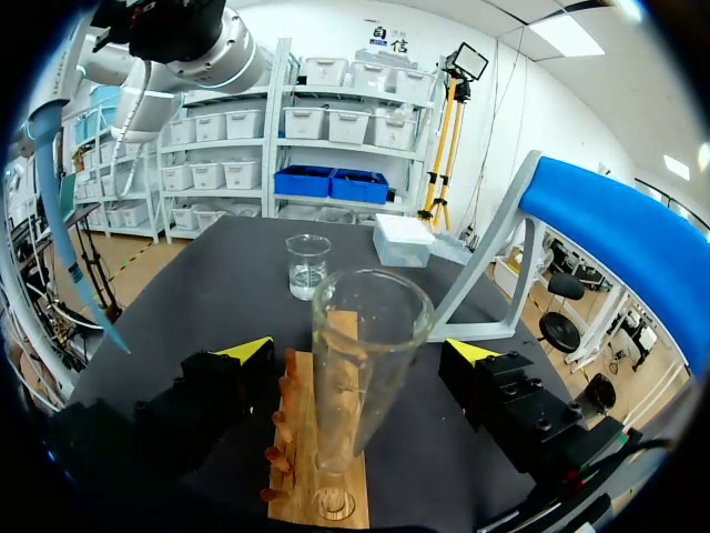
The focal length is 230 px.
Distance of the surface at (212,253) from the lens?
The image puts the surface at (212,253) at a depth of 42.0 cm.

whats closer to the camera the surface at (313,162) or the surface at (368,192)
Looking at the surface at (313,162) and the surface at (368,192), the camera sits closer to the surface at (368,192).

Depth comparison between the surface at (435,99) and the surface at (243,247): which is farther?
When the surface at (435,99) and the surface at (243,247) are compared by camera distance, the farther is the surface at (435,99).

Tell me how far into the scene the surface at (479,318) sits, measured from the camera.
The depth of the surface at (479,318) is 35.1 cm.

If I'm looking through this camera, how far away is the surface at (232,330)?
The range from the camera to the surface at (232,330) is 26.7 cm.

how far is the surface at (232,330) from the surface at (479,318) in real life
Between the surface at (479,318) and the surface at (232,330), the distance is 38.1 cm.

